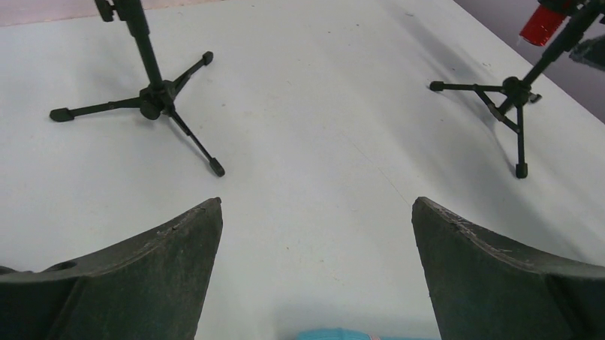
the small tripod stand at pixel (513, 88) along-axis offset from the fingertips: 29.9 cm
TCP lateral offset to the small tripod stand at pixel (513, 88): Right 27.9 cm
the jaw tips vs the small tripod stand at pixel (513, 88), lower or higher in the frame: Lower
